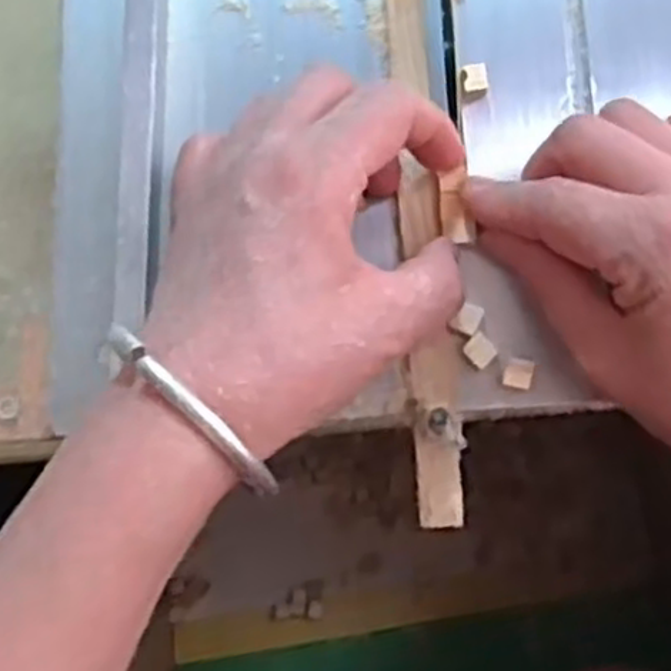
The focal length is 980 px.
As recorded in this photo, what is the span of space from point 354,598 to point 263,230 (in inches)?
18.64

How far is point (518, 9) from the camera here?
368 mm

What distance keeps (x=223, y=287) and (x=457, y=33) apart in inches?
6.22

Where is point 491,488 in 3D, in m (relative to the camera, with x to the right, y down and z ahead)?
(0.115, 0.109, 0.723)

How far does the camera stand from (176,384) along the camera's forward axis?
0.275m

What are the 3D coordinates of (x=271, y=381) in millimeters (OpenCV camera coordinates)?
(-17, 12, 280)

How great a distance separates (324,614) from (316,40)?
1.493 ft

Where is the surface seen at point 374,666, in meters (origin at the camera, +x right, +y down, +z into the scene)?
(0.029, 0.220, 0.700)

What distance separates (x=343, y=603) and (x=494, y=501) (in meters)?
0.126

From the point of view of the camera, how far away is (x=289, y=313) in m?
0.284

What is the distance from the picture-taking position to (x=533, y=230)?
31.3 centimetres

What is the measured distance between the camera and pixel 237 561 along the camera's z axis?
73.0 centimetres

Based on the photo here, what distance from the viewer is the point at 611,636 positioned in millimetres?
697

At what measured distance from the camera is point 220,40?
0.373m

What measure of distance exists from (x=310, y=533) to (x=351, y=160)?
18.60 inches

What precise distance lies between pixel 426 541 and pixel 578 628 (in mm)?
120

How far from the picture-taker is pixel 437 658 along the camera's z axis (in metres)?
0.703

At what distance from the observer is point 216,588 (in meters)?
0.726
